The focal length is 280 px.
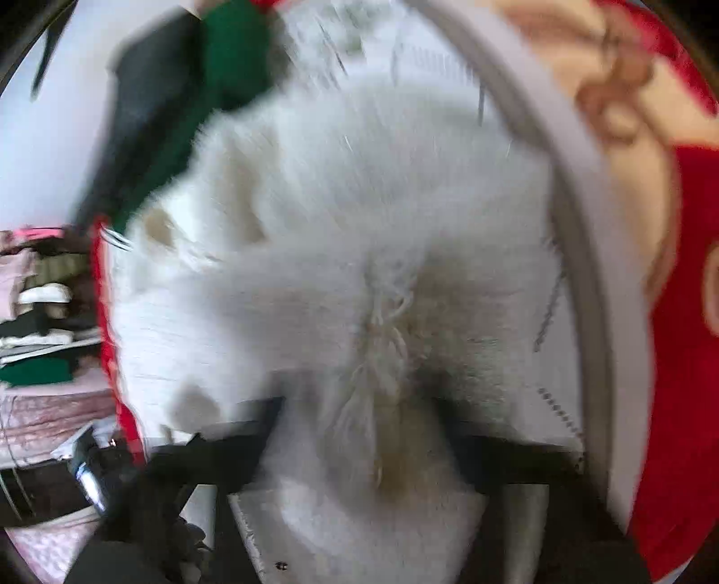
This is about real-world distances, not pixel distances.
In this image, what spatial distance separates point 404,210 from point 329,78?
11.7cm

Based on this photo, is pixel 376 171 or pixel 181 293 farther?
pixel 181 293

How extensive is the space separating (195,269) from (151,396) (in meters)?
0.146

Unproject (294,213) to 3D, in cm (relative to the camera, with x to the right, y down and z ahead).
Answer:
(-3.5, -5.2, 14.6)

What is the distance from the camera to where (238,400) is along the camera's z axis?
0.522 ft

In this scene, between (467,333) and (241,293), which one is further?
(241,293)

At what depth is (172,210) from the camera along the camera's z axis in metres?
0.186

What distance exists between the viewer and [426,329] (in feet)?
0.380

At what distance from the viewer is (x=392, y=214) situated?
0.125m

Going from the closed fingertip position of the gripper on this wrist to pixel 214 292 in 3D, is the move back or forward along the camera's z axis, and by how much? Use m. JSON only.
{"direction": "forward", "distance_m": 0.036}

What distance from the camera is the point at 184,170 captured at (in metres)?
0.188

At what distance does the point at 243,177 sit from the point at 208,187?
0.114ft

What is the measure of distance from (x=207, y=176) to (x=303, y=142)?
83 millimetres

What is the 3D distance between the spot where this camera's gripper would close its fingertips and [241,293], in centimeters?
8.8

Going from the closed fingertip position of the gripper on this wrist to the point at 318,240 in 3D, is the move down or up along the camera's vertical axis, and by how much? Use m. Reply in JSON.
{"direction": "up", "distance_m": 0.070}

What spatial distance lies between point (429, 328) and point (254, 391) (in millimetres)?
109

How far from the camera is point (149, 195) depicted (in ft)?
0.650

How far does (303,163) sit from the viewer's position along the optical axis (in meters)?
0.144

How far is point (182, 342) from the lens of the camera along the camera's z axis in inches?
7.12

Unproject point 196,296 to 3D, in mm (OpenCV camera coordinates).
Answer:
(-113, -6, 172)

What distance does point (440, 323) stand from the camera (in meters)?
0.113

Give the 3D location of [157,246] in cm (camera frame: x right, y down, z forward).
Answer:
(-17.5, -5.1, 19.2)

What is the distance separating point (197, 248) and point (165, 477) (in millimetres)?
161

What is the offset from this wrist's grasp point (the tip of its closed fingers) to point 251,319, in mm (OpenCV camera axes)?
(-62, -28, 24)

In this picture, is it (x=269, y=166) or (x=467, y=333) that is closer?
(x=467, y=333)
